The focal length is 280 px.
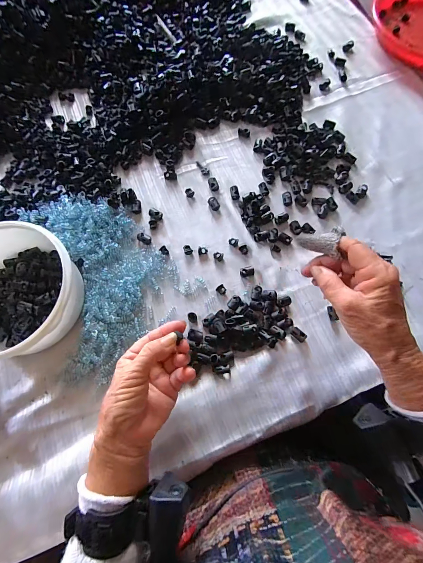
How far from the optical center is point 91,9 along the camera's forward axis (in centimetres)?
49.9

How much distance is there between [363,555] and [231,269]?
0.304 metres

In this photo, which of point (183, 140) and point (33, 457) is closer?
point (33, 457)

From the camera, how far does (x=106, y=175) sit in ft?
1.411

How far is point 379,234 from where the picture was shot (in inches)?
16.14

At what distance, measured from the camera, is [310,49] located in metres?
0.518

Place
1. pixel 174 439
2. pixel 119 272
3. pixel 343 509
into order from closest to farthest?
pixel 343 509 < pixel 174 439 < pixel 119 272

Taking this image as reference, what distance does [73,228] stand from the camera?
0.394 metres

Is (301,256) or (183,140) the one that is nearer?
(301,256)

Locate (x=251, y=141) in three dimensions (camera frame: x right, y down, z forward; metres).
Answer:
(0.066, -0.231, 0.464)

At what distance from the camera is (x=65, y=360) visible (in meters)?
0.361

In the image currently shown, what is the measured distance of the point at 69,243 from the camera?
39.2cm

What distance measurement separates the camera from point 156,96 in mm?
445

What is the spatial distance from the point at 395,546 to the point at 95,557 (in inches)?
9.43

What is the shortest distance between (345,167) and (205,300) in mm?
300

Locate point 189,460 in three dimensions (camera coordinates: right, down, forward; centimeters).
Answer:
(-2.6, 21.0, 33.1)

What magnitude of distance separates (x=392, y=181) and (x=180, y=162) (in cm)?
33.4

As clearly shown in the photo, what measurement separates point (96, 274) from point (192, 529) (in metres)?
0.317

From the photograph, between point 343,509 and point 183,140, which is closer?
point 343,509

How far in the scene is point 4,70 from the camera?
0.463 metres

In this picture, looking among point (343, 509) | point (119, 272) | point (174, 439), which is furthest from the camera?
point (119, 272)

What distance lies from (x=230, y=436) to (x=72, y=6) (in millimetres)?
722

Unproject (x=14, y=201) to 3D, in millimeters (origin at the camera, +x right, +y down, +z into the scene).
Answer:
(-287, -117, 413)
